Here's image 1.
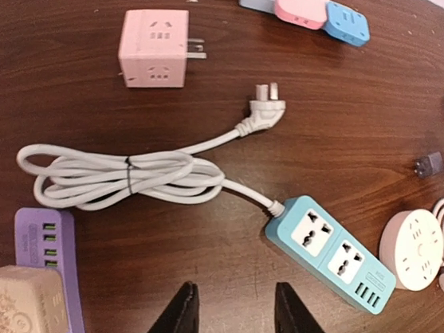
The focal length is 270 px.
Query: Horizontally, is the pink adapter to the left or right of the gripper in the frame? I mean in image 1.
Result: right
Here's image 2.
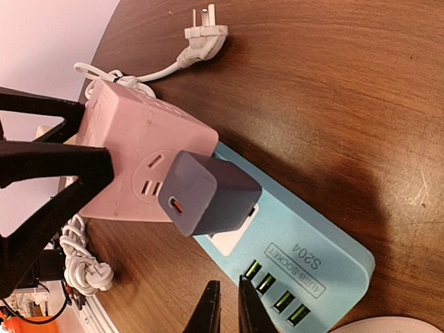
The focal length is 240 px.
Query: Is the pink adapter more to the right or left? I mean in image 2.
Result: left
